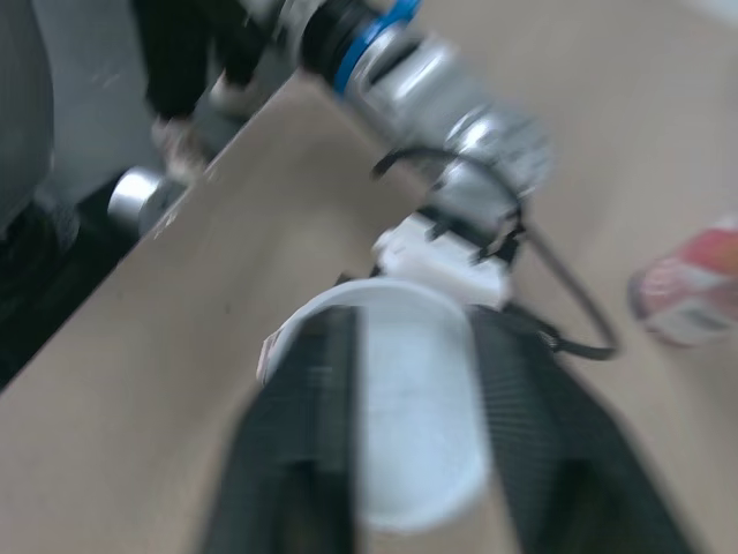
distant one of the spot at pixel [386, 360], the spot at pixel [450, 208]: the spot at pixel [450, 208]
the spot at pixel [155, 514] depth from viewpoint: 0.218 metres
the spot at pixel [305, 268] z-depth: 0.292 metres
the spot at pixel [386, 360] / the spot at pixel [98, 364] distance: 0.207 metres
